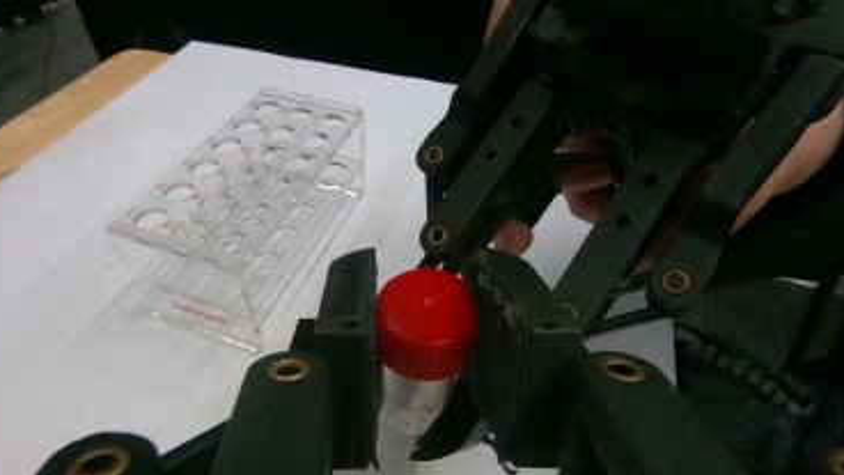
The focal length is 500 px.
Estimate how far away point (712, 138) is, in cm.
10.4
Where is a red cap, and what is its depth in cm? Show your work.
Pixel: (427, 320)
Edges: (425, 269), (425, 379)
Size in the image = 379 − 269 = 110 px
Real size ≈ 2.2 cm
Depth = focal length × real size / size in the image = 500 × 2.2 / 110 = 10.0 cm
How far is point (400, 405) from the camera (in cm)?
11.0
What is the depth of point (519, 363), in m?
0.076
